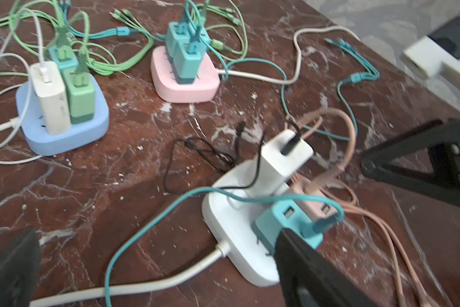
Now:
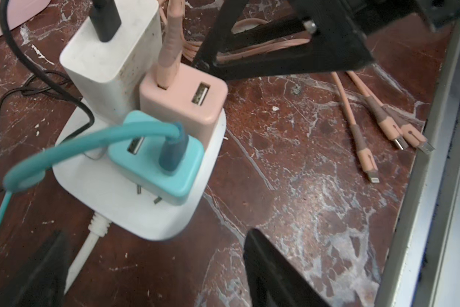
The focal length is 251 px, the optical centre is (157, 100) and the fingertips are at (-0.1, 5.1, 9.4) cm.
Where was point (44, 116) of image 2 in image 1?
[193, 165]
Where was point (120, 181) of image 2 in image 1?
[248, 230]
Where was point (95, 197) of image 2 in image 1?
[230, 230]
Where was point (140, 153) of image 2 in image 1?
[290, 218]
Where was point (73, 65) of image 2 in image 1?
[267, 157]
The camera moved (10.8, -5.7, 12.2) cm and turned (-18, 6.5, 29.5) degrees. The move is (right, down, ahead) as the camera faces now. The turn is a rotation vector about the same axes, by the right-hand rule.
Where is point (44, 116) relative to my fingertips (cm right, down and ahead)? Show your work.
In image 1: (193, 165)
Lens distortion: small
Without the rotation = (193, 165) rotated by (18, -6.5, -29.5) degrees = (172, 70)
Parallax in x = 172 - 44 = 128 px
Pixels from centre = 172 - 157 = 15 px
Depth = (focal length · move right - pixels from centre · move ahead) / parallax = (251 · 10.8 - 15 · 12.2) / 128 = (2710.8 - 183) / 128 = 2527.8 / 128 = 19.7 cm
Right of the camera = (x - centre x) · depth / focal length = (44 - 157) · 19.7 / 251 = -8.9 cm
Down from the camera = (y - centre y) · depth / focal length = (116 - 100) · 19.7 / 251 = 1.3 cm
From the fingertips = (right, down, depth) - fingertips = (-8.9, 1.3, 19.7) - (-0.1, 5.1, 9.4) = (-8.8, -3.8, 10.3) cm
If I closed now, would that point be between the fingertips? no
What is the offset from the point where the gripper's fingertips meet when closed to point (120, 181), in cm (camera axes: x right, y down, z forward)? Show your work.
In image 1: (248, 230)
Lens distortion: small
Without the rotation = (248, 230) rotated by (18, -6.5, -29.5) degrees = (240, 95)
Parallax in x = 240 - 120 = 120 px
Pixels from centre = 240 - 157 = 83 px
Depth = (focal length · move right - pixels from centre · move ahead) / parallax = (251 · 10.8 - 83 · 12.2) / 120 = (2710.8 - 1012.6) / 120 = 1698.2 / 120 = 14.2 cm
Right of the camera ≈ -2.1 cm
Down from the camera ≈ 4.3 cm
From the fingertips = (right, down, depth) - fingertips = (-2.1, 4.3, 14.2) - (-0.1, 5.1, 9.4) = (-2.0, -0.8, 4.8) cm
If I closed now, would that point be between the fingertips? no
